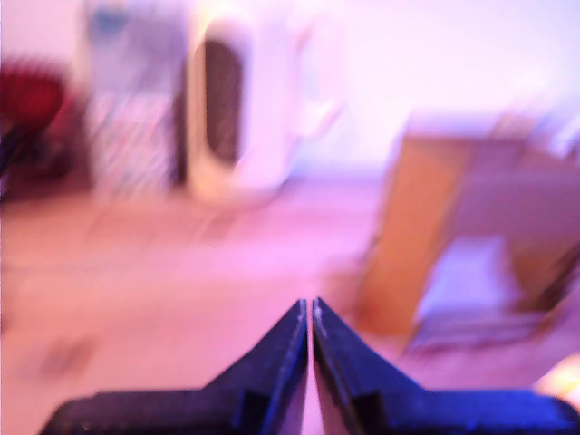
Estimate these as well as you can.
<question>I need the depth offset of the spot at (477, 68) relative to the spot at (303, 364), please. Report lengths in cm. Round it.</question>
<answer>About 63 centimeters.</answer>
<question>How far is the spot at (504, 81) from where the picture was taken? Report lengths in cm. Round it.</question>
<answer>The camera is 75 centimeters from the spot at (504, 81).</answer>
<question>Need depth of the spot at (507, 402) from the camera. Report lengths in cm. Round it.</question>
<answer>It's roughly 5 centimeters from the lens.</answer>
<question>Judging from the image, how far is the spot at (216, 59) from the spot at (507, 402)? Report lengths in cm. Round it.</question>
<answer>Roughly 56 centimeters.</answer>
<question>For this image, determine the depth of the spot at (452, 86). Report lengths in cm. Round it.</question>
<answer>About 74 centimeters from the camera.</answer>
